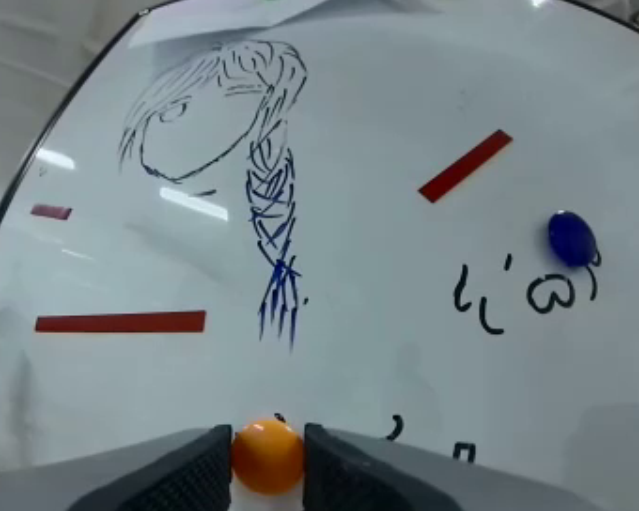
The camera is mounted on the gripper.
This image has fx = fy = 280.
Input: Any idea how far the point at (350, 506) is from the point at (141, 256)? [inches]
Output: 6.0 in
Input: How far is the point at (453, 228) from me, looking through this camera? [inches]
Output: 5.3 in
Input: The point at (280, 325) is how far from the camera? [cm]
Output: 11.8 cm
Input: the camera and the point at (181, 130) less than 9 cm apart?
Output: No
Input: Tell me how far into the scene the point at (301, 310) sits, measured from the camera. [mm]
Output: 121 mm
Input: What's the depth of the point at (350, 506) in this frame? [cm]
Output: 6.7 cm
